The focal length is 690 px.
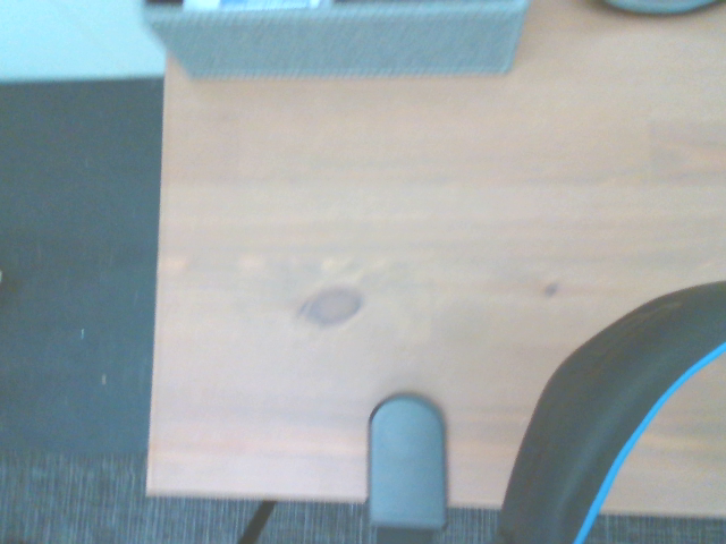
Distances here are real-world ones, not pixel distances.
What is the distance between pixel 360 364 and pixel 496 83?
6.68 inches

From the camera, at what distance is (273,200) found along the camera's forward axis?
0.373 metres

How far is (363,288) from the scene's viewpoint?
36.3 cm

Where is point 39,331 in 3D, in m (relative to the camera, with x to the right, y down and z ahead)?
(-0.298, 0.060, 0.637)

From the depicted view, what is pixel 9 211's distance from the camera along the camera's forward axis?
0.661 meters

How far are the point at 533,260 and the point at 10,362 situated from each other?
50.2 centimetres

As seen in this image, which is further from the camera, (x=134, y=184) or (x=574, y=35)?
(x=134, y=184)

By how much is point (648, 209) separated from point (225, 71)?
9.37 inches

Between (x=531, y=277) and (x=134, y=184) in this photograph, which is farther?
(x=134, y=184)

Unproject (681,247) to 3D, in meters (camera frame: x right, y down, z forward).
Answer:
(0.163, -0.009, 0.358)

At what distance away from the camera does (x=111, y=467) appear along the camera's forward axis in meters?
1.064

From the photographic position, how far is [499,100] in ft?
1.236

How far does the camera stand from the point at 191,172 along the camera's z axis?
37.8 cm

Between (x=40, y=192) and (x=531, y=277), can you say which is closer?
(x=531, y=277)

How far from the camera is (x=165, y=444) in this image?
0.351 meters

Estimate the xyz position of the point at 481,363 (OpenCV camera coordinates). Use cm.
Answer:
(6.0, 5.0, 35.4)

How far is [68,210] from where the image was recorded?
656 millimetres

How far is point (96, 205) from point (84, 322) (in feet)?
0.363

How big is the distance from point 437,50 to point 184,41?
129 millimetres

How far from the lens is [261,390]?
35.5 cm

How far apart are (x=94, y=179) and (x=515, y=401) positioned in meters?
0.478
